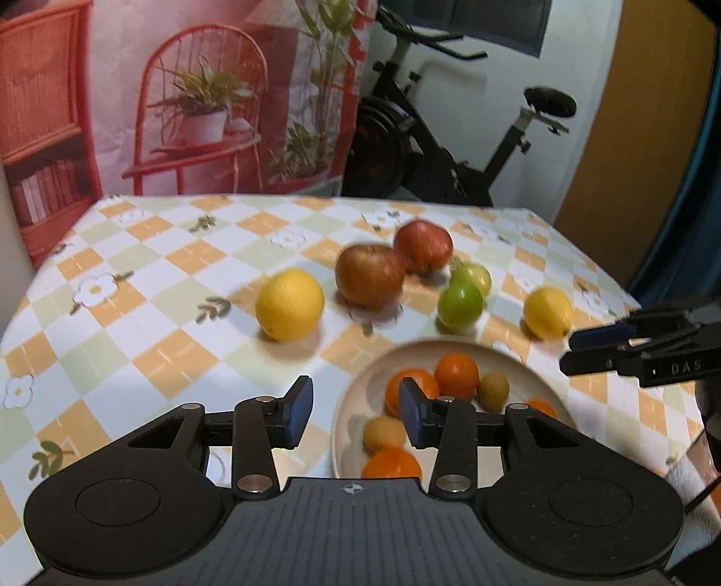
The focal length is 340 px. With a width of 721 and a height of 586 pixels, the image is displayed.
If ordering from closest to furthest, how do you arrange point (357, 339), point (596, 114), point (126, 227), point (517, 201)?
point (357, 339) < point (126, 227) < point (596, 114) < point (517, 201)

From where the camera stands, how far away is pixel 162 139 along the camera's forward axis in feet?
2.142

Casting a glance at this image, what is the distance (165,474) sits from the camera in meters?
0.058

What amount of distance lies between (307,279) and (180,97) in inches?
27.89

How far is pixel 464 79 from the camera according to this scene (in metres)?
1.245

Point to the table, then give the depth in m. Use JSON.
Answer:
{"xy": [149, 280], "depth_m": 0.309}

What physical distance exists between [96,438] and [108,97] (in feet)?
2.263

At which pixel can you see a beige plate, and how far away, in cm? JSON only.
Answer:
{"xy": [444, 346], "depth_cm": 27.4}

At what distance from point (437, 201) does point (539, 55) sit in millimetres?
868

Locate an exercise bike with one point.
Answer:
(439, 171)

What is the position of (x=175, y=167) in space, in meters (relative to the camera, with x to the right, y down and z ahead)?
(-0.459, -0.354, 0.729)

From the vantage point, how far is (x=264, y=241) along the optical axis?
39.7 cm

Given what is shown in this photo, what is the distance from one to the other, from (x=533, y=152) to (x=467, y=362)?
1431 mm

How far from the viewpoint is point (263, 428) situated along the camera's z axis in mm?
86

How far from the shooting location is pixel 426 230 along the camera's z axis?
0.363 metres

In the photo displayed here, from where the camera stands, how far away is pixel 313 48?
870mm

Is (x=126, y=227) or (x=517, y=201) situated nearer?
(x=126, y=227)

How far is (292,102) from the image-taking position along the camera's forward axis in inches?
37.40

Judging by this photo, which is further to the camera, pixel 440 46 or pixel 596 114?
pixel 440 46

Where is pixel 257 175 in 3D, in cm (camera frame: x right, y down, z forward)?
(-31.2, -41.9, 100.6)

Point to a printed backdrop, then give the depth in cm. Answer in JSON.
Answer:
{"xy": [203, 90], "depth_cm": 66.3}
